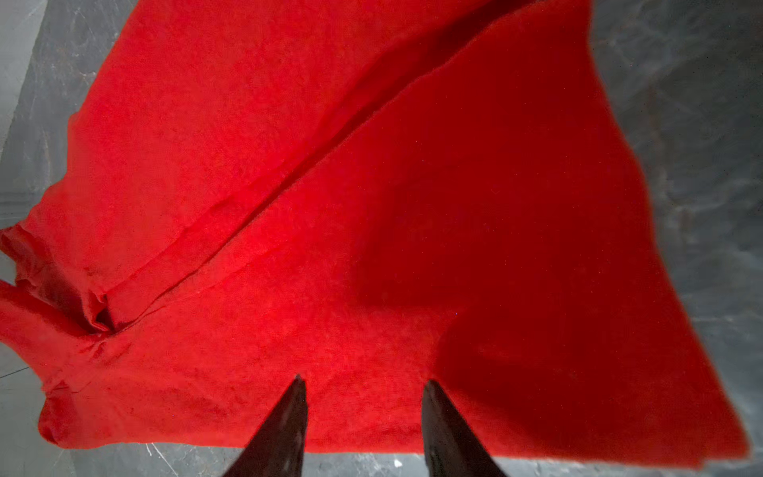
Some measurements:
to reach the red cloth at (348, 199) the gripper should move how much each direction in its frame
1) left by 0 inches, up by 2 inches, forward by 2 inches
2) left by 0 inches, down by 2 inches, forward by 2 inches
1

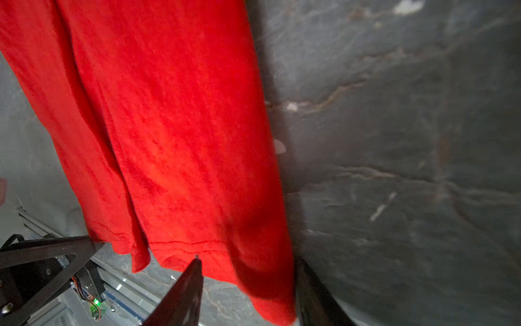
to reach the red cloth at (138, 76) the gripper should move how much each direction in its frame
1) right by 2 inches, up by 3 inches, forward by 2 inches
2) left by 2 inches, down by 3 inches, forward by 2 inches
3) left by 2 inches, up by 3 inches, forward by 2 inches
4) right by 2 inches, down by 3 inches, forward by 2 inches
3

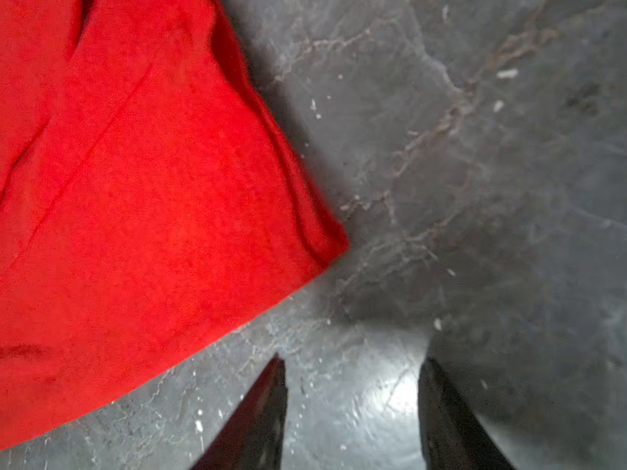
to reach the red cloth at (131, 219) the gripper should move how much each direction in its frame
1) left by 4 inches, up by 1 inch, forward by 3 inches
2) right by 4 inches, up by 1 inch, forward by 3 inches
1

